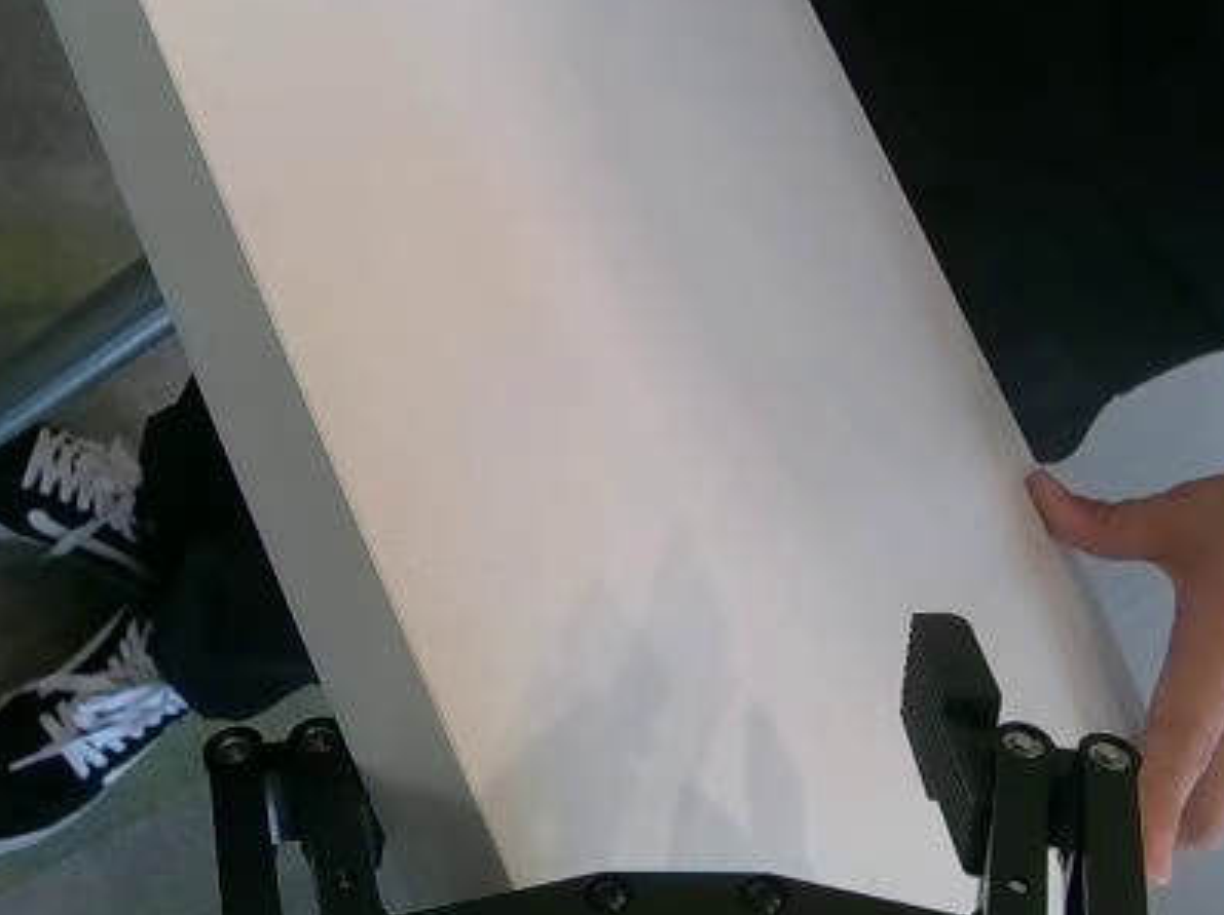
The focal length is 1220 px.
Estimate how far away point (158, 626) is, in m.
0.91
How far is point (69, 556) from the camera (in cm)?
97.9
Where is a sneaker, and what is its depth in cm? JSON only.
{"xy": [29, 768], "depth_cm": 86.1}
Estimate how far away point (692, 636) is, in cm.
19.2
